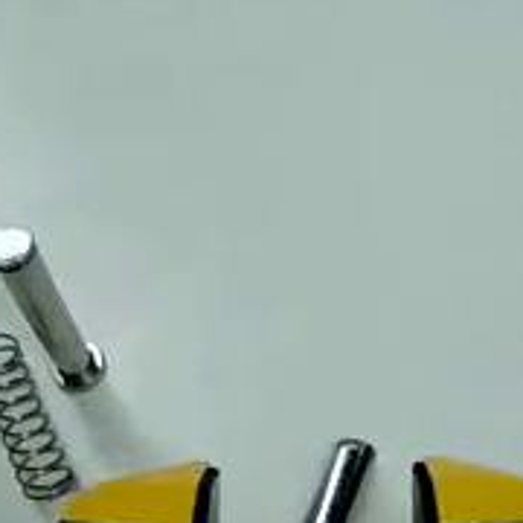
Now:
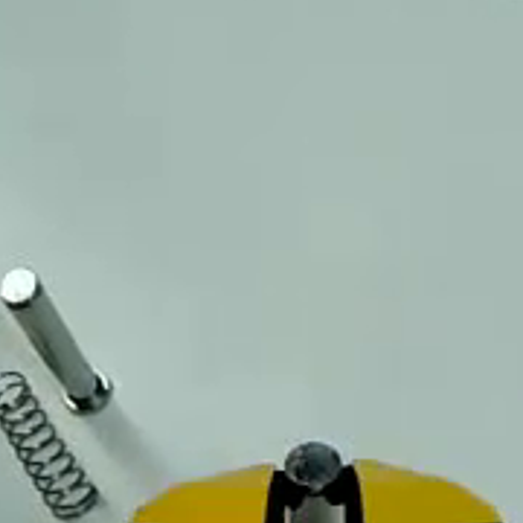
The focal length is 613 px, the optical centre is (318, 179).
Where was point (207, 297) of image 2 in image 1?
[224, 281]
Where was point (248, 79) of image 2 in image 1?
[300, 56]
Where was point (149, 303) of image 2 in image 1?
[161, 279]
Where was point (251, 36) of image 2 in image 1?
[309, 11]
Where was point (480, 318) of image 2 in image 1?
[514, 343]
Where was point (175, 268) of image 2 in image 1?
[195, 245]
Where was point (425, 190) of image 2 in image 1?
[473, 195]
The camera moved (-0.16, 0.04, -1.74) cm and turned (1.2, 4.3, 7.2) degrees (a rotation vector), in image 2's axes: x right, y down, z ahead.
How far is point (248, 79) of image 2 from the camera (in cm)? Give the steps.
Match in image 1: (300, 56)
Lens distortion: small
Without the rotation = (300, 56) rotated by (-1.2, -4.3, -7.2) degrees = (240, 75)
Disparity in x = 240 - 248 = -8 px, too small to triangulate
Depth by eye ≈ 31.2 cm
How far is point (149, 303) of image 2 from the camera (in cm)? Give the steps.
Match in image 1: (161, 279)
Lens distortion: too large to triangulate
Depth by eye ≈ 20.9 cm
